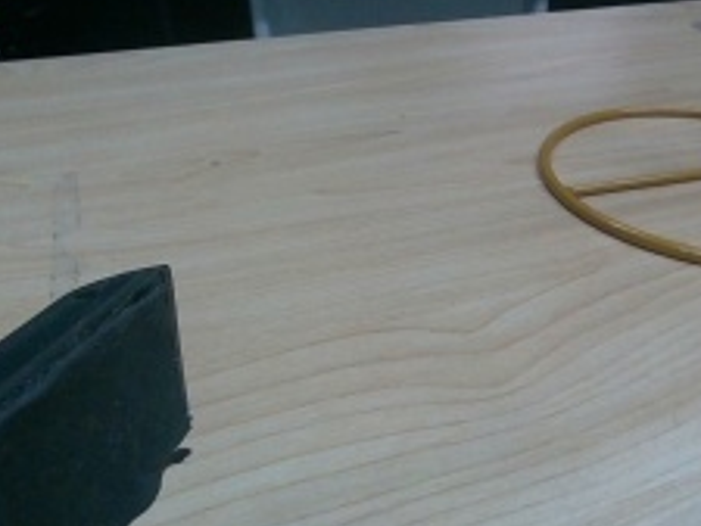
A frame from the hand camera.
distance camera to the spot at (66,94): 16.5 inches.
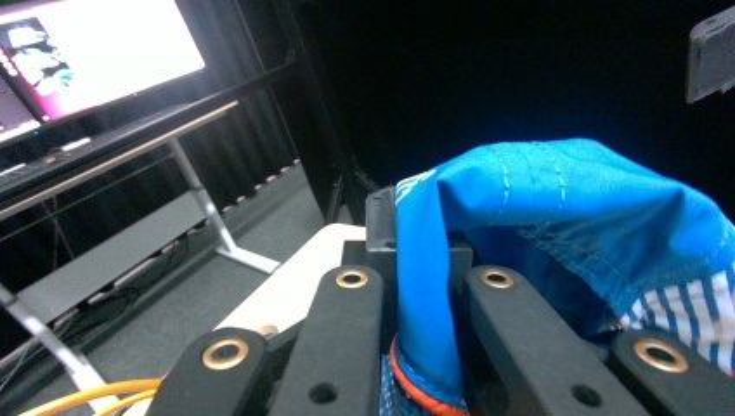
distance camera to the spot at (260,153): 98.3 inches.
